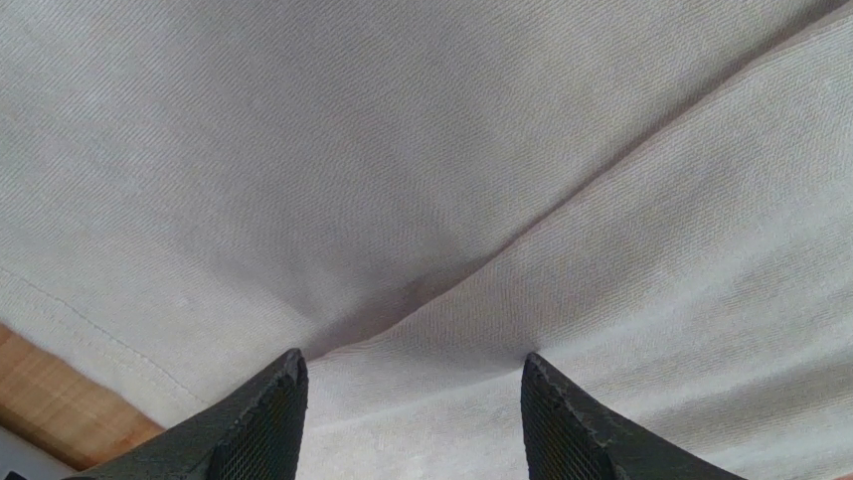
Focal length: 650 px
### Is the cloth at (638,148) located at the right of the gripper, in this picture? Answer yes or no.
Yes.

